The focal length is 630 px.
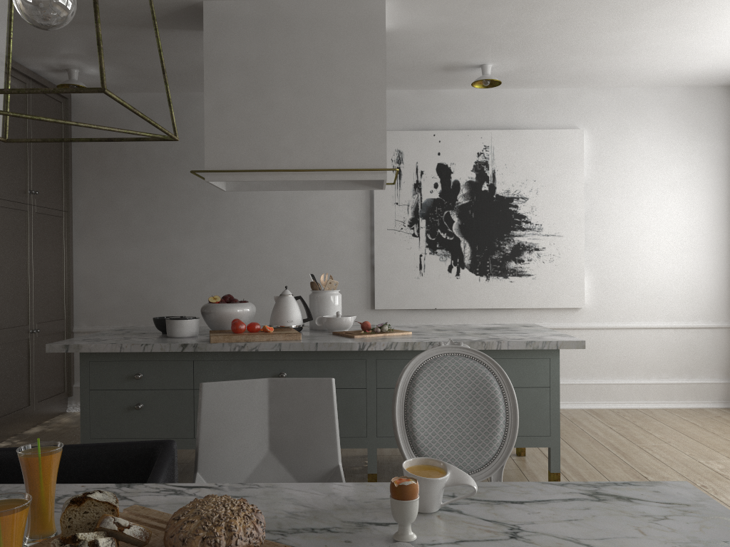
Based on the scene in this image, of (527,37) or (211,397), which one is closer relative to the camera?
(211,397)

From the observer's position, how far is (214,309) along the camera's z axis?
306 centimetres

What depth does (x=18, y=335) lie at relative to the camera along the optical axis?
404 cm

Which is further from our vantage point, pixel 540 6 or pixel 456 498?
pixel 540 6

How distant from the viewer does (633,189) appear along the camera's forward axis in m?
4.69

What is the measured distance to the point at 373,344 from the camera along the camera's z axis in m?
2.76

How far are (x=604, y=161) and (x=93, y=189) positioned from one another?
381 cm

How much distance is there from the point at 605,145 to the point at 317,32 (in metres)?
2.57

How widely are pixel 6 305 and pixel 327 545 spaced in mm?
3593

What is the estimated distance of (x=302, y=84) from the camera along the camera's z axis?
312 centimetres

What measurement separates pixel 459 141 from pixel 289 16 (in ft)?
6.21

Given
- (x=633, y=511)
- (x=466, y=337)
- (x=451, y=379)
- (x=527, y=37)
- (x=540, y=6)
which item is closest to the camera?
(x=633, y=511)

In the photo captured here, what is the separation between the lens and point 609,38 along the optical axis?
367 centimetres

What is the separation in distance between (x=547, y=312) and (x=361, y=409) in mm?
2322

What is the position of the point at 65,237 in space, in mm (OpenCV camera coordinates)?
(-2208, -265, 4656)

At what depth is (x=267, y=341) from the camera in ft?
9.21

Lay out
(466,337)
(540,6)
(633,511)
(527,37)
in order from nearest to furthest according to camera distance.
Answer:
(633,511), (466,337), (540,6), (527,37)

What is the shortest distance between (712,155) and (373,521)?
4.56 m

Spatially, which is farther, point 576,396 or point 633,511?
point 576,396

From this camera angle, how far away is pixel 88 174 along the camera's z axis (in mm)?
4727

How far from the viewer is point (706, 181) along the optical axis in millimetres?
4679

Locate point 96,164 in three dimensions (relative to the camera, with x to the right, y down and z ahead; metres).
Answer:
(-2.01, -0.82, 4.73)

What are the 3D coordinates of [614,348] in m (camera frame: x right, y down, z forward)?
(1.85, 0.56, 4.69)
